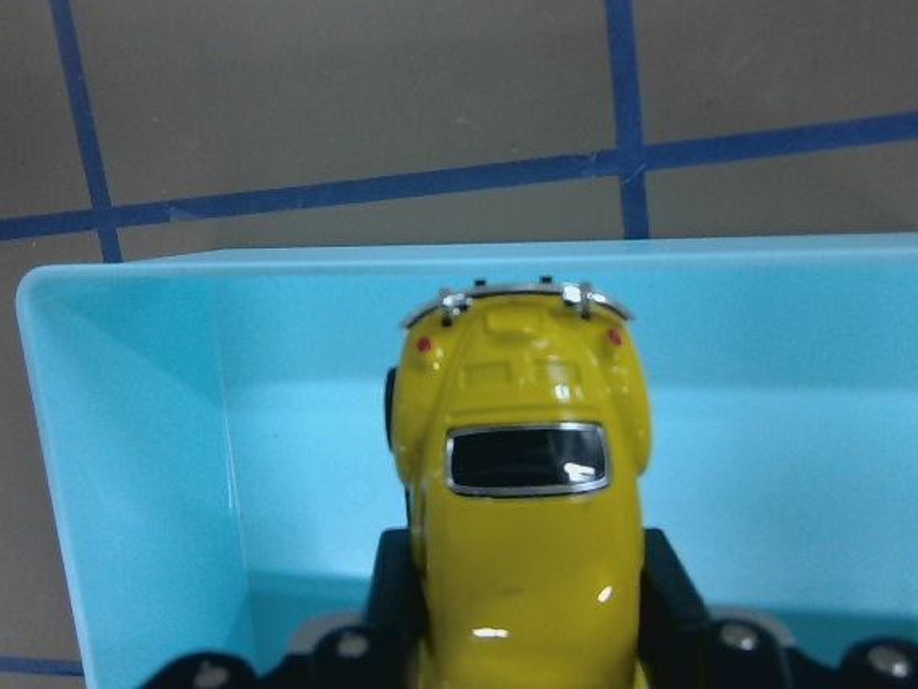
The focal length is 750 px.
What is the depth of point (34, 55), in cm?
33.9
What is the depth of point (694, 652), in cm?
11.4
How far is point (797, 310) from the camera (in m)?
0.289
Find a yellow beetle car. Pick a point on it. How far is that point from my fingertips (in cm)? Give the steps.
Where the fingertips would meet: pixel (521, 572), depth: about 16.0 cm
Yellow beetle car: pixel (518, 405), depth: about 11.8 cm
Forward = object depth - fingertip depth = 11.8 - 16.0 = -4.2 cm
Right of the fingertips: about -0.4 cm
Down from the fingertips: about -4.1 cm
Distance = sqrt(forward^2 + right^2 + down^2) = sqrt((-4.2)^2 + (-0.4)^2 + (-4.1)^2) = 5.9 cm
